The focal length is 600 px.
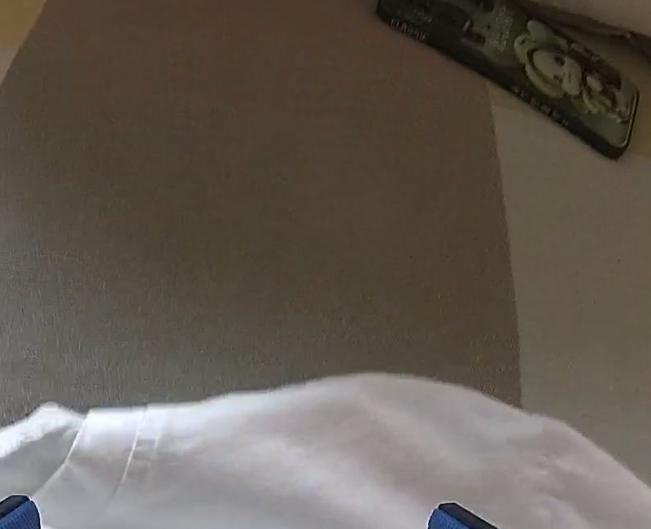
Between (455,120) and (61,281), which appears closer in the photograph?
(61,281)

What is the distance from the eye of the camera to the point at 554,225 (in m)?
0.266

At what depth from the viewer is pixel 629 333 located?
243mm

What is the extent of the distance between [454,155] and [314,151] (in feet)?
0.216

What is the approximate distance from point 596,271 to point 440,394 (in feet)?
0.357

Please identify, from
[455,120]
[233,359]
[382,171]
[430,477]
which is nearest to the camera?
[430,477]

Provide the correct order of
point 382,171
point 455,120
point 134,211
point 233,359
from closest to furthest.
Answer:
point 233,359 < point 134,211 < point 382,171 < point 455,120

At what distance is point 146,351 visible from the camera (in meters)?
0.200

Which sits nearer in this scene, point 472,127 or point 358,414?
point 358,414

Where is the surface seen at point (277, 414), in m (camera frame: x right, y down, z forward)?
(-0.014, 0.044, 0.175)

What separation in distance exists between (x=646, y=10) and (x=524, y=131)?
14.0 cm

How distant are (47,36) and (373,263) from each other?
206 mm

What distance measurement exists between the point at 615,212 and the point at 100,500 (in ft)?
0.866

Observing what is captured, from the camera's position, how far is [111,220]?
22.7cm

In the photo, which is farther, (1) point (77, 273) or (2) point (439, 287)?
(2) point (439, 287)

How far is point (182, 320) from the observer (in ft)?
0.685

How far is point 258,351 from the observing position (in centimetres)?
20.7

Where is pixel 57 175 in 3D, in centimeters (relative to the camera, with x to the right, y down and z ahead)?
(-11.0, -4.0, 23.5)

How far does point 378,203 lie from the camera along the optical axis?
0.827ft

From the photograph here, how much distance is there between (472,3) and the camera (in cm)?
33.3

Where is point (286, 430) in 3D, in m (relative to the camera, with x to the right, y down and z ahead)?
(-0.011, 0.048, 0.172)

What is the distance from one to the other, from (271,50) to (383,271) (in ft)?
0.441

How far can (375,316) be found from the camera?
22.3 cm
